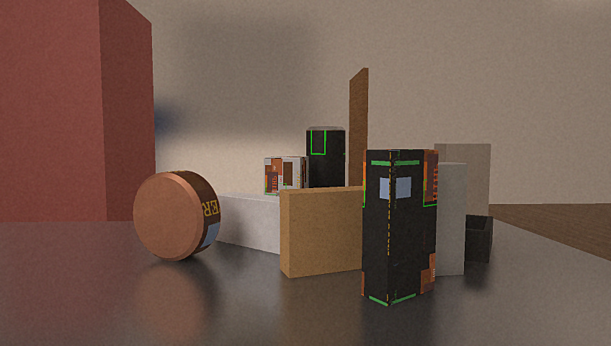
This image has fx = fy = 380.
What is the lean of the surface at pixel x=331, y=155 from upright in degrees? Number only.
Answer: 0
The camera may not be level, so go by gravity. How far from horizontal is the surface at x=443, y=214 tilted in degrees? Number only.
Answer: 90
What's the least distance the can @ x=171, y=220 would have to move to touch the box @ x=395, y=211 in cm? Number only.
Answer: 15
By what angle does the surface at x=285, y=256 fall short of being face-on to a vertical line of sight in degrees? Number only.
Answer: 90
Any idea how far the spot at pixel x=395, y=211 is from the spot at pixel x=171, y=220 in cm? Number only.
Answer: 21
